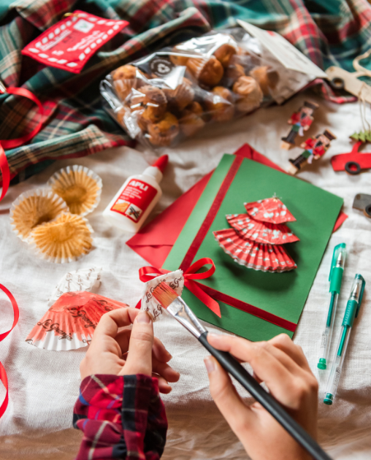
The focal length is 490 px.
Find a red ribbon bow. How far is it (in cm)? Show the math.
Location: (188, 280)
Opposite edges: (142, 266), (218, 304)
Size in pixels = sqrt((218 - 142)^2 + (304 - 266)^2) = 85 px
True size ≈ 7.9 cm
Distance = focal length * true size / size in pixels = 490 * 7.9 / 85 = 45.5 cm
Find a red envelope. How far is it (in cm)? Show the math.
Location: (179, 216)
Opposite edges: (131, 247), (280, 168)
Size in pixels = sqrt((280 - 131)^2 + (247 - 168)^2) = 169 px
True size ≈ 17.4 cm
Distance = focal length * true size / size in pixels = 490 * 17.4 / 169 = 50.4 cm
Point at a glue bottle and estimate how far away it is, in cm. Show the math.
Location: (136, 198)
Opposite edges: (115, 225), (167, 155)
Size in pixels = sqrt((167 - 115)^2 + (225 - 155)^2) = 87 px
True size ≈ 8.7 cm
Distance = focal length * true size / size in pixels = 490 * 8.7 / 87 = 49.0 cm
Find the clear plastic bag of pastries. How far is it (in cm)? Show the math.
Location: (190, 86)
Opposite edges: (109, 111), (278, 63)
Size in pixels = sqrt((278 - 109)^2 + (111 - 63)^2) = 176 px
True size ≈ 19.0 cm
Distance = focal length * true size / size in pixels = 490 * 19.0 / 176 = 52.9 cm
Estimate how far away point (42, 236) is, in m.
0.476
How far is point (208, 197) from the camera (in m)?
0.517
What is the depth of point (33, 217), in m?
0.496
